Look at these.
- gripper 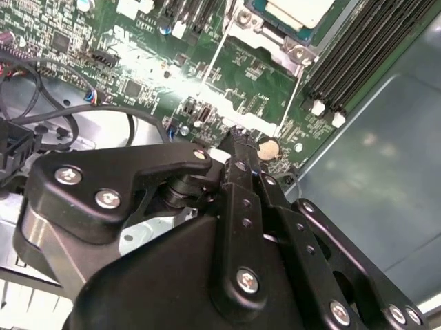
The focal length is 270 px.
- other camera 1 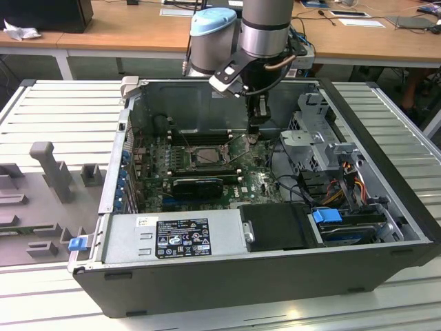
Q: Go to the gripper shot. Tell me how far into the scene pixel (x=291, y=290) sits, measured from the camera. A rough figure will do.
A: 7cm.
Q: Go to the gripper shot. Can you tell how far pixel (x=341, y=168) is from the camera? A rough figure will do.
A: 21cm.
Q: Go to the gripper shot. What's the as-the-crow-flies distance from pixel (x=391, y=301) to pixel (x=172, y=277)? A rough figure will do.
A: 7cm.
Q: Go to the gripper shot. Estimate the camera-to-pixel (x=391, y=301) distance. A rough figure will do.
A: 8cm.
